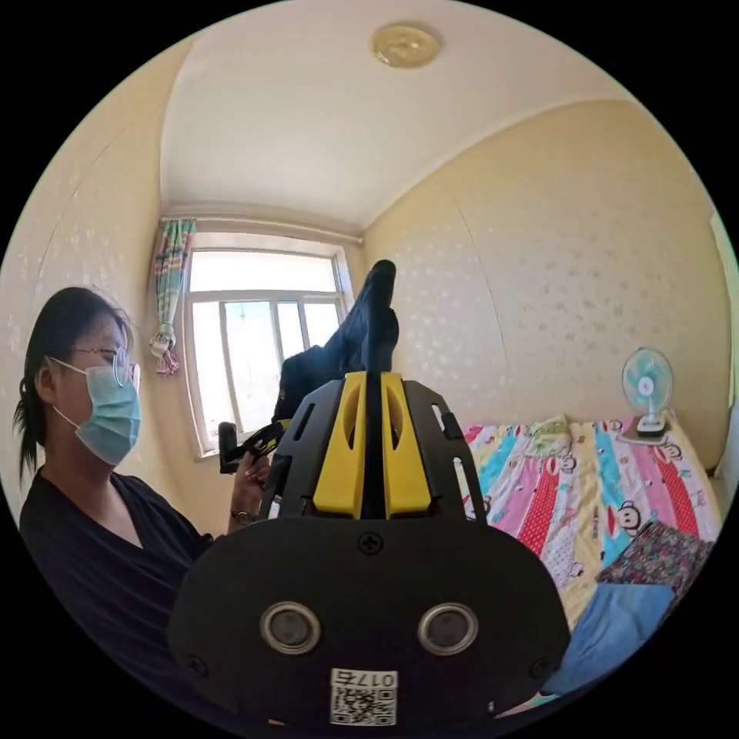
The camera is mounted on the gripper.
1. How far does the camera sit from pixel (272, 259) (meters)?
I'd say 2.042 meters.
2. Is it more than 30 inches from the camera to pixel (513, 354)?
yes
